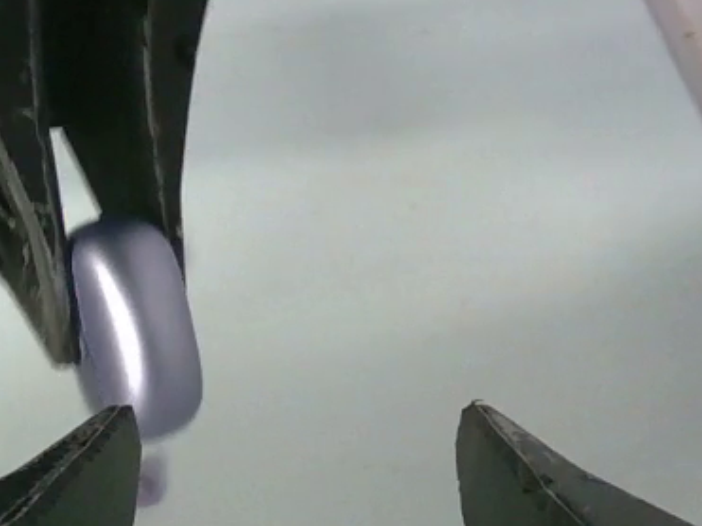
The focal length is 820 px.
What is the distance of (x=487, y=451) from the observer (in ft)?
0.421

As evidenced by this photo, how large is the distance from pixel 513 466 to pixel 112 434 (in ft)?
0.201

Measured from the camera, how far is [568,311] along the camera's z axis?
534 millimetres

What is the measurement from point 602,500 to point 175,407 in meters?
0.140

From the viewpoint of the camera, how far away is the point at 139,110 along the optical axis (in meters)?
0.225

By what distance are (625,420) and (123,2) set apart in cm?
39.9

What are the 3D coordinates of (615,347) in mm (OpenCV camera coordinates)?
(167, 54, 525)

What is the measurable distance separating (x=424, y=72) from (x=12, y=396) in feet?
1.201

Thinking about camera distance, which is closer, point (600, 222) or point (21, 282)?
point (21, 282)

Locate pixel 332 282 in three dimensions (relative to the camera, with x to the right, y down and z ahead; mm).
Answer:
(-13, 14, 534)

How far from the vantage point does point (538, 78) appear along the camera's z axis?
61.6 cm

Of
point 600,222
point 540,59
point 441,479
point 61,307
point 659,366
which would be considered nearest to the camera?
point 61,307

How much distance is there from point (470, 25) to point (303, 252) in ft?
0.753

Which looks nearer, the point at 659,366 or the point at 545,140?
the point at 659,366

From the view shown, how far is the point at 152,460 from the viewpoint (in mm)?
476

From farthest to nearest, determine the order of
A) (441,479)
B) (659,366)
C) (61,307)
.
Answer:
(659,366) > (441,479) > (61,307)

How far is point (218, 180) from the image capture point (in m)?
0.565

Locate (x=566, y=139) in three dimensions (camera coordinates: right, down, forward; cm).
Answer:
(15.1, -8.6, 59.4)

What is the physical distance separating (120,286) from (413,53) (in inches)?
17.93

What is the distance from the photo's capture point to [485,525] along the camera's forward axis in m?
0.129

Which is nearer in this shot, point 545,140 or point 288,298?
point 288,298

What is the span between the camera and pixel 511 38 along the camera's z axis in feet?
2.074

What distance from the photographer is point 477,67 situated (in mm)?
619
